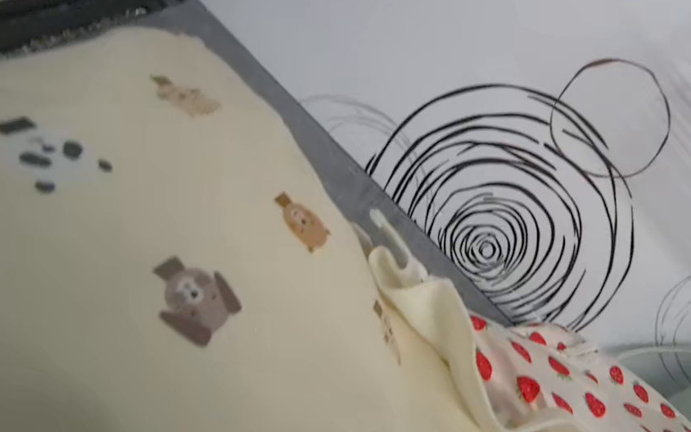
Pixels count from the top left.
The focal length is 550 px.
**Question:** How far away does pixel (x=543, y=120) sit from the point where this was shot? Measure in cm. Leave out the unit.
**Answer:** 52.0

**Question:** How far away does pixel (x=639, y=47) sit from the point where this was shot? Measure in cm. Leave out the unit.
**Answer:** 46.5

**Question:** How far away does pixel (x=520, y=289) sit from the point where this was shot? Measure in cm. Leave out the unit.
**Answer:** 60.8

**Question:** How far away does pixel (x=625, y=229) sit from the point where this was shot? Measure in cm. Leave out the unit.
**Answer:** 54.5

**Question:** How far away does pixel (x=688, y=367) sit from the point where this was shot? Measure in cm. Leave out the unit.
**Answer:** 59.7

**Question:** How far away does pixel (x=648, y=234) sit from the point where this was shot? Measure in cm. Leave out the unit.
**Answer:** 54.1

